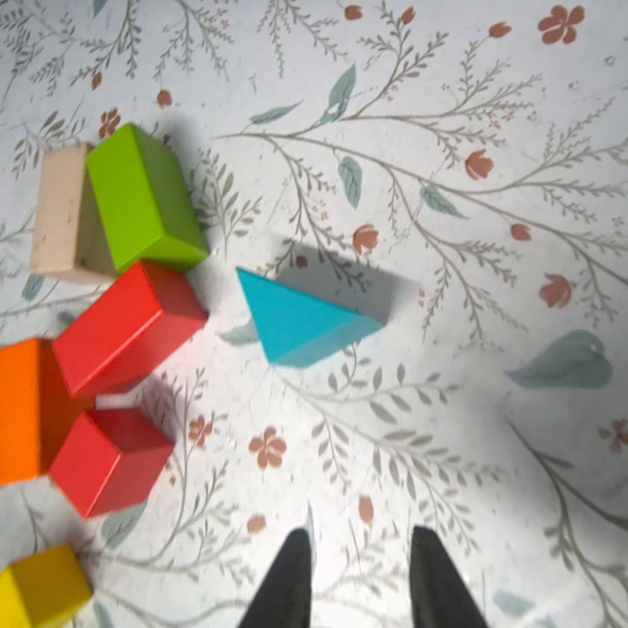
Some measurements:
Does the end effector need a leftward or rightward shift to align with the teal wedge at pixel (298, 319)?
left
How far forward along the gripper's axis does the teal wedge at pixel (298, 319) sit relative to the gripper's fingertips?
approx. 71 mm
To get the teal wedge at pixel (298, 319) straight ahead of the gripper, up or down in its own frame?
up
